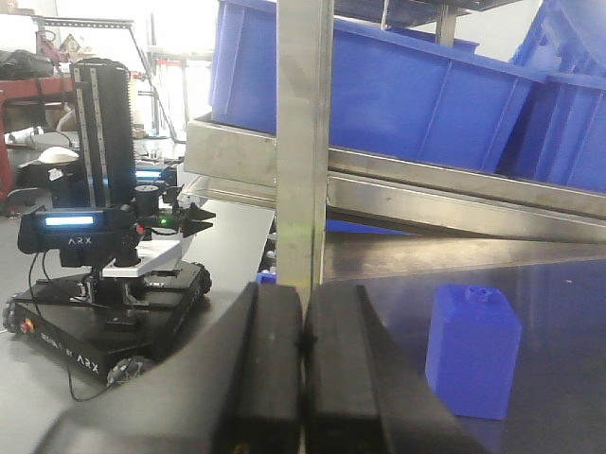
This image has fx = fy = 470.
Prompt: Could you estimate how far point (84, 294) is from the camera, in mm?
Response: 1494 millimeters or so.

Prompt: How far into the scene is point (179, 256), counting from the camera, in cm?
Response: About 139.2 centimeters.

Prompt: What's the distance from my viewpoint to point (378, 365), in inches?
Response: 3.2 inches.

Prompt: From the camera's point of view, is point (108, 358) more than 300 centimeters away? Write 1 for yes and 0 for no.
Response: 0

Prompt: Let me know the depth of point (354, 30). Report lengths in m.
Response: 0.616 meters.

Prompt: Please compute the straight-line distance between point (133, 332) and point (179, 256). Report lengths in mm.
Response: roughly 250 millimeters

